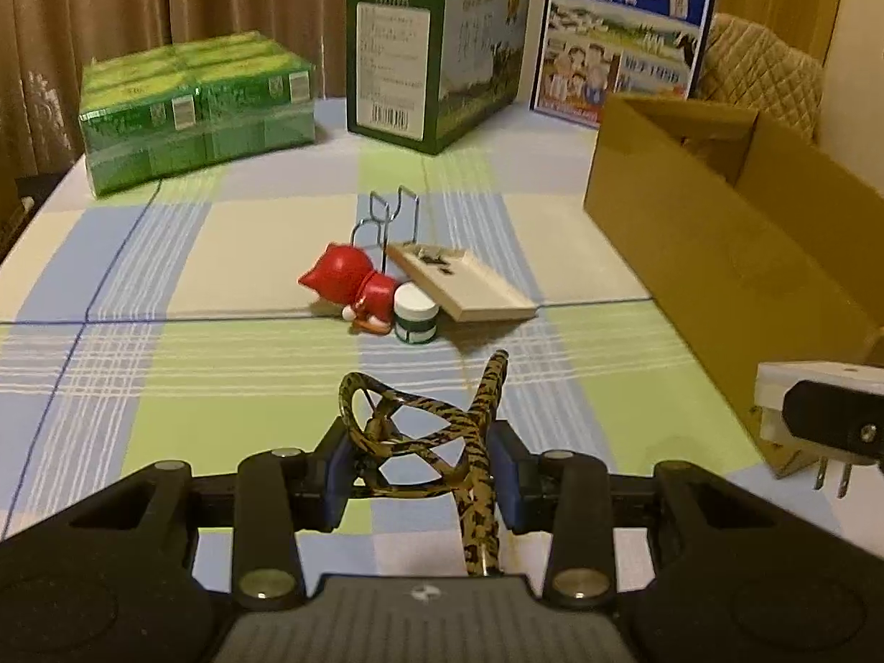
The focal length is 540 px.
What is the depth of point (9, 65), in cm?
115.9
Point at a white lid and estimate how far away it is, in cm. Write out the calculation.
Position in the image: (412, 304)
Edges: (395, 290), (428, 320)
Size in the image = √((428 − 395)² + (320 − 290)²) = 45 px
Actual size ≈ 3.1 cm
Distance = focal length × actual size / size in the image = 540 × 3.1 / 45 = 37.2 cm
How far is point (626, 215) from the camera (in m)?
0.45
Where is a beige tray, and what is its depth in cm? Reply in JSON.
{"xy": [448, 285], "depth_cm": 37.8}
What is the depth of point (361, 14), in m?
0.53
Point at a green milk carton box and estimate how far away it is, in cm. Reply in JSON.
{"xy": [436, 35], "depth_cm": 50.6}
